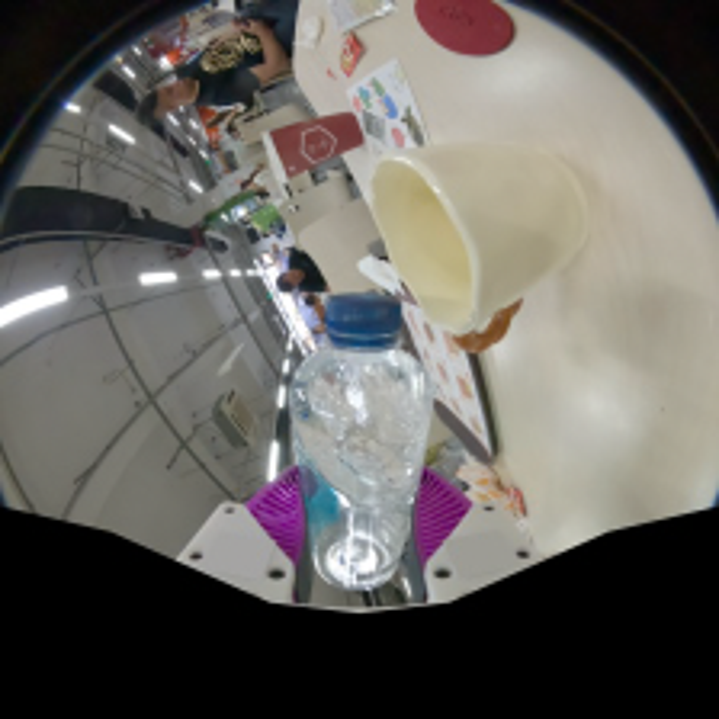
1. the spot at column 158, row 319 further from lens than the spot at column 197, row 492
Yes
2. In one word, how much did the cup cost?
Unknown
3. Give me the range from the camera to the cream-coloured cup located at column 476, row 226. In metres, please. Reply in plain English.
The distance from the camera to the cream-coloured cup located at column 476, row 226 is 0.08 metres.
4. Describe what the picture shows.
A wide-angle view, turned on its side, shows a gripper with purple fingers holding a clear bottle near a cream cup on a pale table, with people and ceiling lights in the background.
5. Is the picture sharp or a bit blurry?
A bit blurry
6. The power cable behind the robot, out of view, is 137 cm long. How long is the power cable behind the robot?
The power cable is 137 cm long.
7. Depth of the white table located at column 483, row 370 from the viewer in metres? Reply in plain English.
The white table located at column 483, row 370 lies at roughly 0.35 metres from the camera.
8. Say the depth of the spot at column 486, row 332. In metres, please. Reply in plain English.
Looking through the camera, the spot at column 486, row 332 is about 0.18 metres away.
